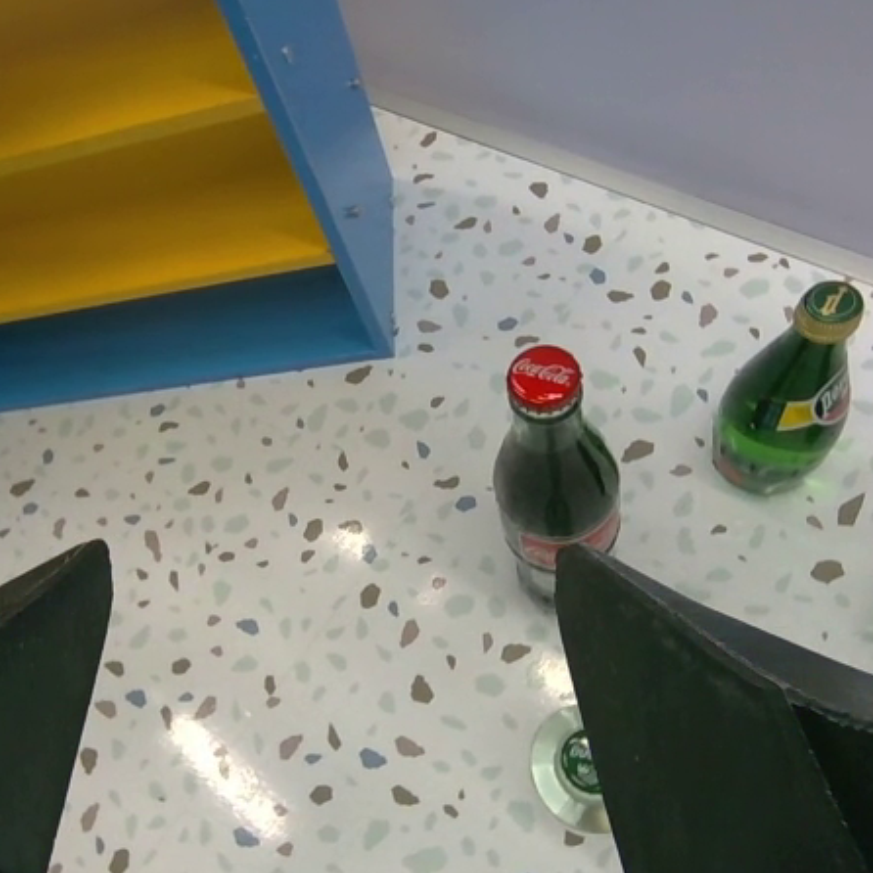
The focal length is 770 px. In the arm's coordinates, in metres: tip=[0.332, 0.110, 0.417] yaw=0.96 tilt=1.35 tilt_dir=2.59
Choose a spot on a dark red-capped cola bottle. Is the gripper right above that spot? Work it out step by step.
Dark red-capped cola bottle: pixel (554, 474)
Spot straight below the gripper: (515, 765)
Gap right in the picture ≈ 0.046 m
Gap up in the picture ≈ 0.097 m
Picture right, in the arm's axes = (cos(yaw), sin(yaw)) = (cos(0.96), sin(0.96)) = (0.574, 0.819)
Picture up, in the arm's axes = (-sin(yaw), cos(yaw)) = (-0.819, 0.574)
Move = gap right × picture right + gap up × picture up = 0.046 × (0.574, 0.819) + 0.097 × (-0.819, 0.574) = (-0.053, 0.093) m
Target = tip + move = (0.332, 0.110) + (-0.053, 0.093) = (0.279, 0.203) m
Length of the move = √((-0.053)² + 0.093²) = 0.107 m
Lined up (within 0.02 m)? 0.107 ≥ 0.02, so no
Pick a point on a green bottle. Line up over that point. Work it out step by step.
Green bottle: pixel (785, 404)
Spot straight below the gripper: (515, 765)
Gap right in the picture ≈ 0.175 m
Gap up in the picture ≈ 0.167 m
Picture right, in the arm's axes = (cos(yaw), sin(yaw)) = (cos(0.96), sin(0.96)) = (0.574, 0.819)
Picture up, in the arm's axes = (-sin(yaw), cos(yaw)) = (-0.819, 0.574)
Move = gap right × picture right + gap up × picture up = 0.175 × (0.574, 0.819) + 0.167 × (-0.819, 0.574) = (-0.036, 0.239) m
Target = tip + move = (0.332, 0.110) + (-0.036, 0.239) = (0.296, 0.349) m
Length of the move = √((-0.036)² + 0.239²) = 0.242 m
Lined up to begin with (within 0.02 m)? 0.242 ≥ 0.02, so no
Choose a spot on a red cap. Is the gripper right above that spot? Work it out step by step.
Red cap: pixel (543, 380)
Spot straight below the gripper: (515, 765)
Gap right in the picture ≈ 0.046 m
Gap up in the picture ≈ 0.105 m
Picture right, in the arm's axes = (cos(yaw), sin(yaw)) = (cos(0.96), sin(0.96)) = (0.574, 0.819)
Picture up, in the arm's axes = (-sin(yaw), cos(yaw)) = (-0.819, 0.574)
Move = gap right × picture right + gap up × picture up = 0.046 × (0.574, 0.819) + 0.105 × (-0.819, 0.574) = (-0.060, 0.098) m
Target = tip + move = (0.332, 0.110) + (-0.060, 0.098) = (0.272, 0.208) m
Length of the move = √((-0.060)² + 0.098²) = 0.115 m
Lined up (within 0.02 m)? 0.115 ≥ 0.02, so no
